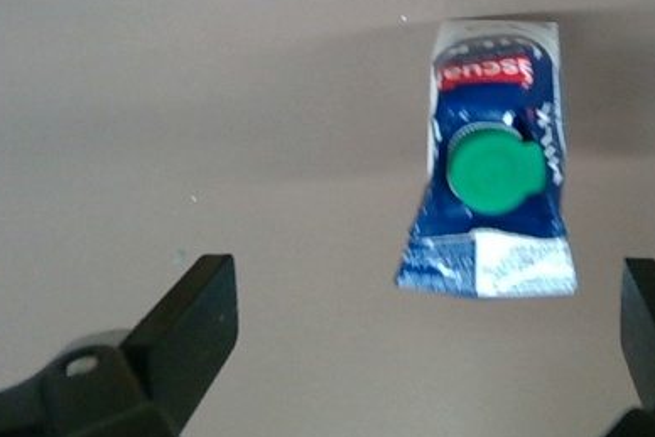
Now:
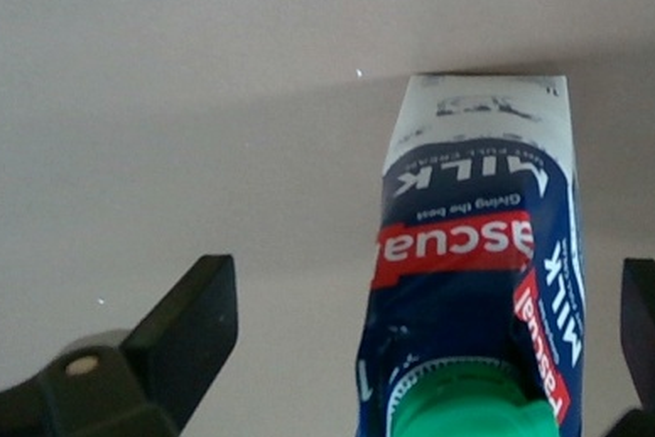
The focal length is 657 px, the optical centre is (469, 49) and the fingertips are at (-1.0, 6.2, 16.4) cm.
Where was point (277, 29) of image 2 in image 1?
out of view
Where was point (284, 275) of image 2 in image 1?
[338, 177]
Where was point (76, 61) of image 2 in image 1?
[192, 5]
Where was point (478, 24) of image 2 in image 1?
out of view
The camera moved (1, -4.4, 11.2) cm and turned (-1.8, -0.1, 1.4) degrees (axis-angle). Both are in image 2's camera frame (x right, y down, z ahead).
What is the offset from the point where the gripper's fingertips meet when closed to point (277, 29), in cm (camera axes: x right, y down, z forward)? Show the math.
In image 1: out of view, so can't triangulate
Depth ≈ 31.4 cm
Right of the camera = (x - centre x) * depth / focal length = (277 - 469) * 31.4 / 657 = -9.2 cm
Down from the camera = (y - centre y) * depth / focal length = (29 - 49) * 31.4 / 657 = -1.0 cm
Offset = (right, down, depth) - fingertips = (-9.2, -1.0, 31.4) - (-1.0, 6.2, 16.4) = (-8.2, -7.2, 15.0) cm
If I closed now, would that point be between the fingertips? no
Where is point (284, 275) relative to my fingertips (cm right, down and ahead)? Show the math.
In image 1: (338, 177)
Lens distortion: small
Corrected for the turn = (338, 177) rotated by (1.8, 0.1, -1.4) degrees = (343, 159)
Shift in y = 159 - 275 = -116 px
Pixels from centre = 159 - 49 = 110 px
Depth = (focal length * move down - pixels from centre * move ahead) / shift = (657 * (-4.4) - 110 * 11.2) / (-116) = (-2890.8 - 1232) / (-116) = -4122.8 / (-116) = 35.5 cm
Right of the camera = (x - centre x) * depth / focal length = (284 - 469) * 35.5 / 657 = -10.0 cm
Down from the camera = (y - centre y) * depth / focal length = (275 - 49) * 35.5 / 657 = 12.2 cm
Offset = (right, down, depth) - fingertips = (-10.0, 12.2, 35.5) - (-1.0, 6.2, 16.4) = (-9.0, 6.0, 19.1) cm
If I closed now, would that point be between the fingertips? no
